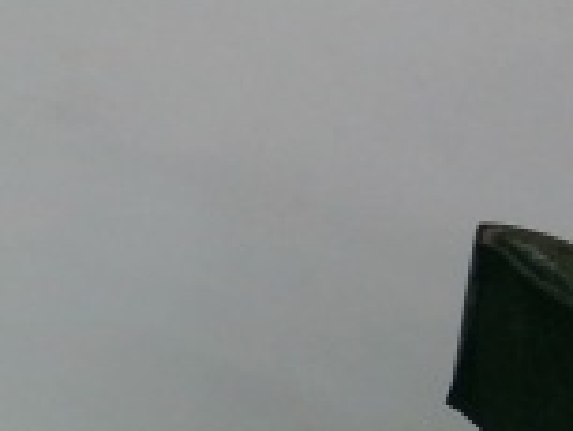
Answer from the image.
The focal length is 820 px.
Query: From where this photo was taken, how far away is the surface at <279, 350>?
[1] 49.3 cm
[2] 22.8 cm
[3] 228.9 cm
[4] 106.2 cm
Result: 2
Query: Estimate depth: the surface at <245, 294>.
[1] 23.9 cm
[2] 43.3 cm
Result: 1
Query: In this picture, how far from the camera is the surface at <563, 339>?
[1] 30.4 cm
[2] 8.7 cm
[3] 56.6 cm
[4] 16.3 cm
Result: 2
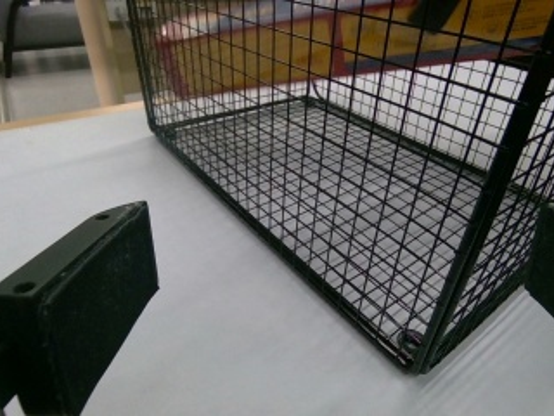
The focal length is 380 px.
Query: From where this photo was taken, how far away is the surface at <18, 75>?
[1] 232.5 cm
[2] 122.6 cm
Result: 1
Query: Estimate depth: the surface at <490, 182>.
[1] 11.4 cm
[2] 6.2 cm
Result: 1
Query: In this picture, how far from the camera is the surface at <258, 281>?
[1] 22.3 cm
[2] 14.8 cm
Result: 1
